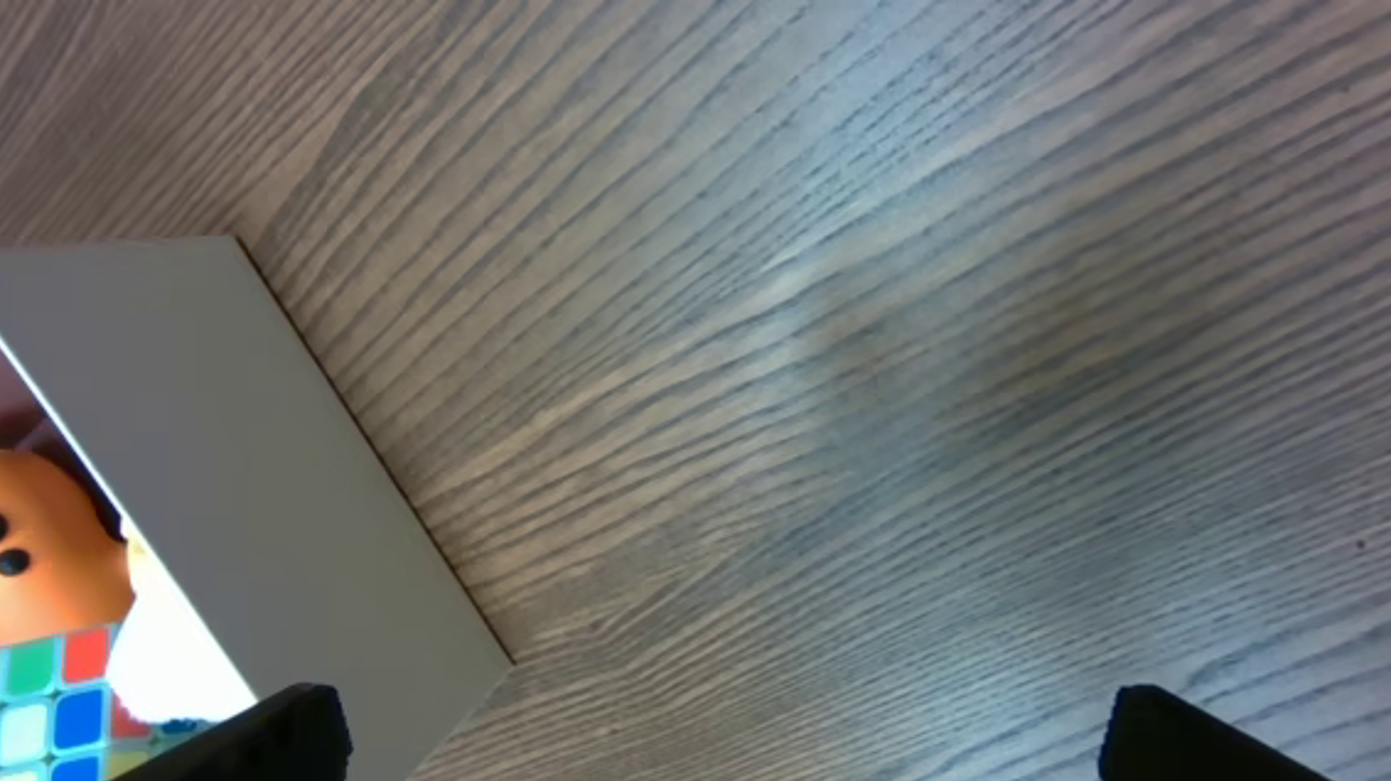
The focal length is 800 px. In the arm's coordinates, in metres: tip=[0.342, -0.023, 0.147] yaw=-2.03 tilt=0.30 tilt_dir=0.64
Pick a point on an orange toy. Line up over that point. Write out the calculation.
Orange toy: pixel (28, 561)
Where the gripper would land: (853, 411)
Gap right in the image ≈ -0.294 m
Gap up in the image ≈ -0.068 m
Image right, in the arm's axes = (cos(yaw), sin(yaw)) = (cos(-2.03), sin(-2.03)) = (-0.443, -0.896)
Image up, in the arm's axes = (-sin(yaw), cos(yaw)) = (0.896, -0.443)
Move = gap right × image right + gap up × image up = -0.294 × (-0.443, -0.896) + (-0.068) × (0.896, -0.443) = (0.069, 0.294) m
Goal = tip + move = (0.342, -0.023) + (0.069, 0.294) = (0.411, 0.271) m
Distance to move = √(0.069² + 0.294²) = 0.302 m
Lined up already (within 0.02 m)? 0.302 ≥ 0.02, so no
